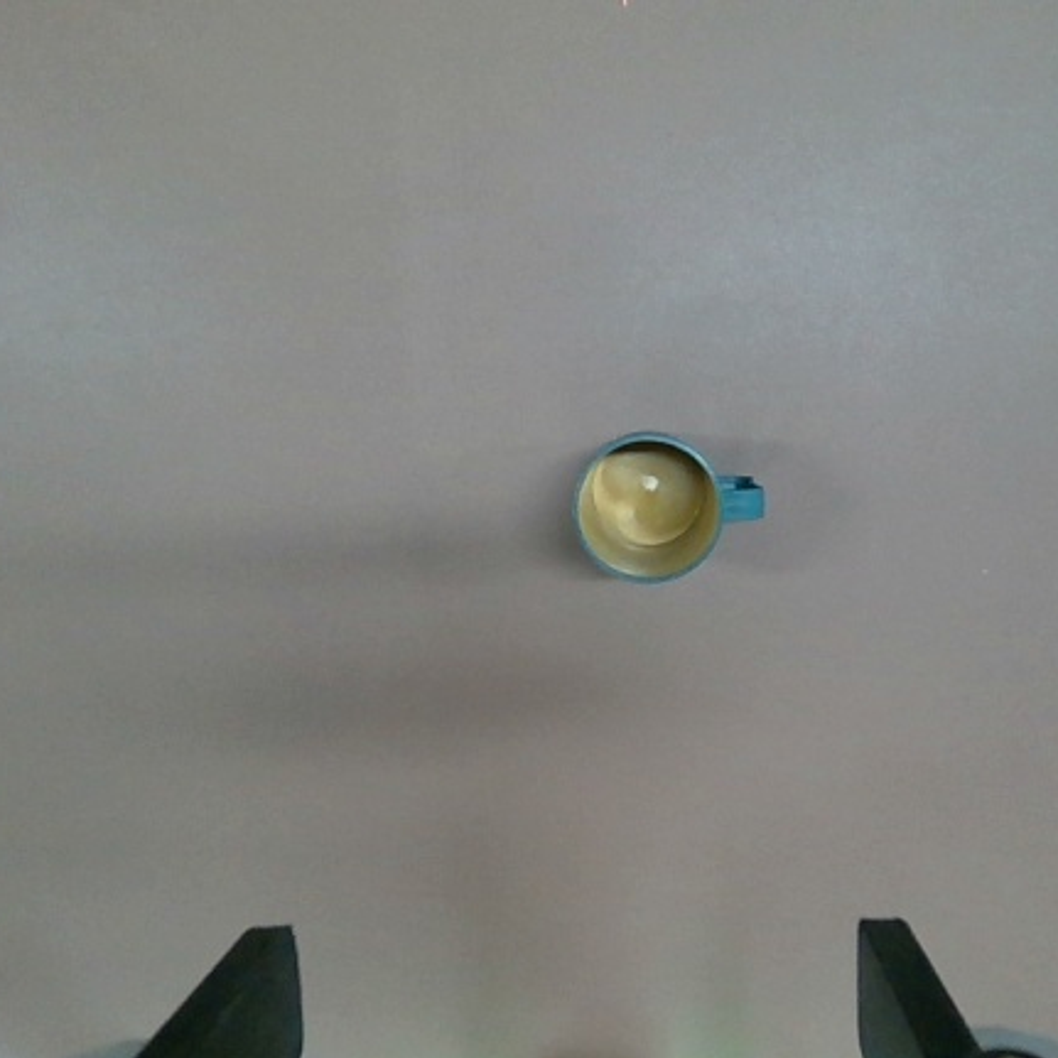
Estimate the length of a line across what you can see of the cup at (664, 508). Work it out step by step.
Actual size ~ 8.6 cm
Opposite edges: (627, 577), (696, 452)
Apparent size = sqrt((696 - 627)**2 + (577 - 452)**2) = 143 px
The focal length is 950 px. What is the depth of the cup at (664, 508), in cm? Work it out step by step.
Depth = focal length * actual size / apparent size = 950 * 8.6 / 143 = 57.1 cm
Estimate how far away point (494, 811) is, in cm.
66.5
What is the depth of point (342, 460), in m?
0.609
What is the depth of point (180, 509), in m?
0.618
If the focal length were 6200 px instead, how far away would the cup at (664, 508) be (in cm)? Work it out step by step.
Depth = focal length * actual size / apparent size = 6200 * 8.6 / 143 = 372.9 cm
